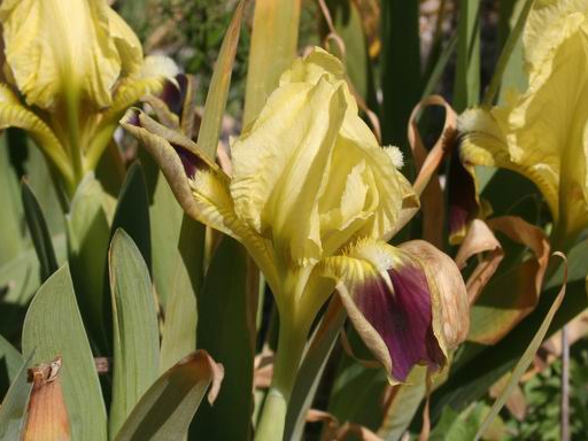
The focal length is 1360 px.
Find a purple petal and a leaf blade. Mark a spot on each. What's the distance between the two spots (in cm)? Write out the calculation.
Purple petal: at (401, 318), depth ≈ 23.5 cm
Leaf blade: at (130, 329), depth ≈ 25.6 cm
Gap across the image ≈ 5.0 cm
Depth gap = 25.6 − 23.5 = 2.1 cm
Distance = √(gap across the image² + depth gap²) = √(5.0² + 2.1²) = 5.4 cm
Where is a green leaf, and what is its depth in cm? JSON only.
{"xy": [231, 45], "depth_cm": 26.3}
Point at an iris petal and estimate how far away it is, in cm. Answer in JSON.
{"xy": [66, 26], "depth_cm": 29.3}
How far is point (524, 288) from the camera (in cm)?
29.2
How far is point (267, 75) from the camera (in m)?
0.298
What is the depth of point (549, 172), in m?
0.285
